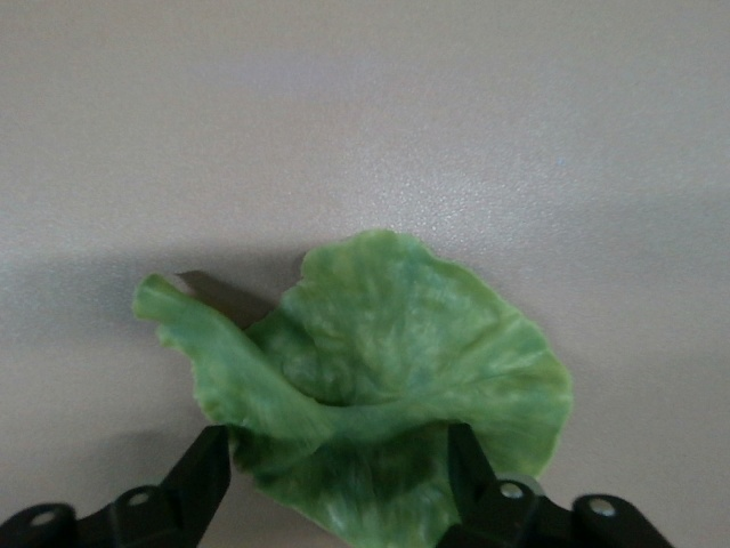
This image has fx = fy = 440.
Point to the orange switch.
not visible

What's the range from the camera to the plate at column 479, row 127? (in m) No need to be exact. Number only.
no plate in view

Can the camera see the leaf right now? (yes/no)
yes

